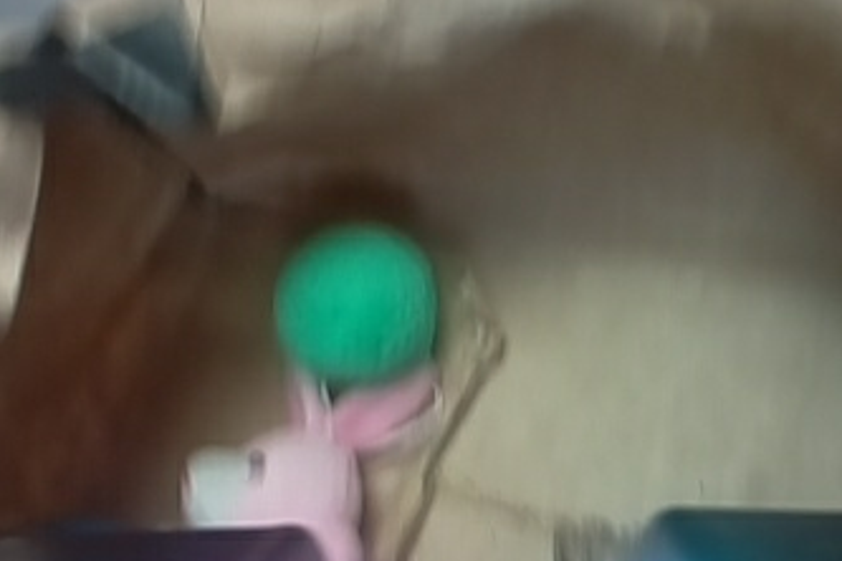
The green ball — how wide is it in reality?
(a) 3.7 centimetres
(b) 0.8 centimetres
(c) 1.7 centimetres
(a) 3.7 centimetres
